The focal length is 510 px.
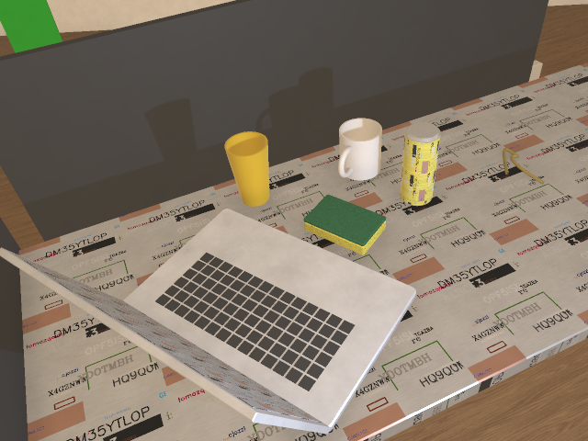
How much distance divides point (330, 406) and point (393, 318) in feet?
0.491

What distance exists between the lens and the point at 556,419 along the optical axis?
127.1cm

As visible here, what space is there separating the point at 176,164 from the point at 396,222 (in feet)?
1.885

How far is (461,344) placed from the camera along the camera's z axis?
2.152 feet

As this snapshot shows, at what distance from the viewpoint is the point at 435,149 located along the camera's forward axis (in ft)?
2.561

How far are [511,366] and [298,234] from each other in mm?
362

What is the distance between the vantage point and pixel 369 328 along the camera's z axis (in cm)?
67.2

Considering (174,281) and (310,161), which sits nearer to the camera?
(174,281)

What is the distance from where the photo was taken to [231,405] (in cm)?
40.2

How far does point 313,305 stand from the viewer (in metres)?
0.705

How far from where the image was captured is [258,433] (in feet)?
1.947

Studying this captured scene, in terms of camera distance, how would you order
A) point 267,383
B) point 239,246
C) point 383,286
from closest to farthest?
point 267,383, point 383,286, point 239,246

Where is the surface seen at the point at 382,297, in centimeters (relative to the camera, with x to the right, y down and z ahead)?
(12.2, 10.6, 70.7)

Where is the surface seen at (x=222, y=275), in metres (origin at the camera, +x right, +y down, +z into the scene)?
(-0.105, 0.081, 0.760)

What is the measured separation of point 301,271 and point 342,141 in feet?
0.845

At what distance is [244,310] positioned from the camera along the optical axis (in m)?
0.710

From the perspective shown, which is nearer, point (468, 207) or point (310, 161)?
point (468, 207)

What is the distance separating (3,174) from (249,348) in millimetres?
2041

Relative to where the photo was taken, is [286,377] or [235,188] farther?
[235,188]

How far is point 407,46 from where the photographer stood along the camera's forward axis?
1.245 metres

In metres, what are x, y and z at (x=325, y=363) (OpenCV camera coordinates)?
(0.039, 0.177, 0.638)

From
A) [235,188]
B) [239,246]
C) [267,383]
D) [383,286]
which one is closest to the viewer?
[267,383]

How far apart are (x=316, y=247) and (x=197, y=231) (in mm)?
207
